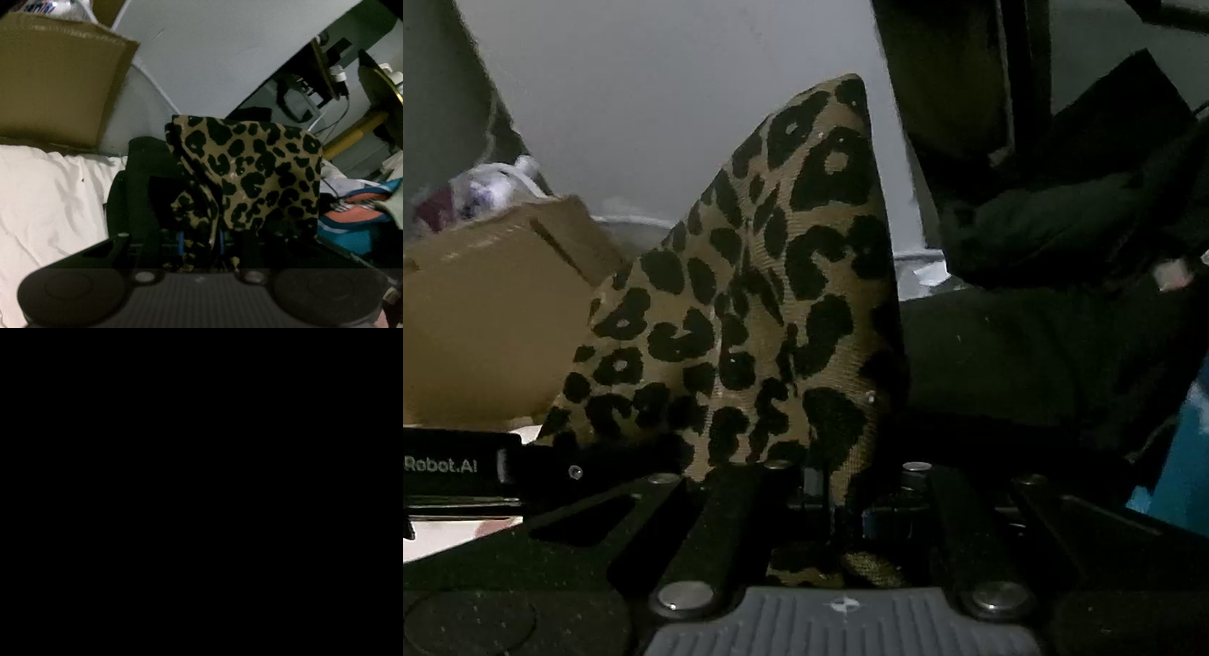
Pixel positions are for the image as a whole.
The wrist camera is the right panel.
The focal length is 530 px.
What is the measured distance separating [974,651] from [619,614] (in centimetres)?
3.9

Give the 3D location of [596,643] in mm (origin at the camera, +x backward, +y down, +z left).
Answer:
(-48, 34, 23)

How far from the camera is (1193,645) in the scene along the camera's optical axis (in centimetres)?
3.9

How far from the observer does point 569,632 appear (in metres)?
0.049

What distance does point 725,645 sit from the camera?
50mm

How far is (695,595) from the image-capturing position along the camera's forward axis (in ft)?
0.191

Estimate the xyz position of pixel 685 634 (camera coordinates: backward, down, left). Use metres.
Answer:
(-0.051, 0.033, 0.014)

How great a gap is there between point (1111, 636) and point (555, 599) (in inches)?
2.50

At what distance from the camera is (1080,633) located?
0.151 ft

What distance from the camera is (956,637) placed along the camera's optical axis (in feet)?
0.163

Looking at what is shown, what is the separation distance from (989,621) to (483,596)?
6.0cm

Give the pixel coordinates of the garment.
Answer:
[776, 316]

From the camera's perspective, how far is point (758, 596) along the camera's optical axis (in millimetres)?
59

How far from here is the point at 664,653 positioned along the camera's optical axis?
4.8 centimetres
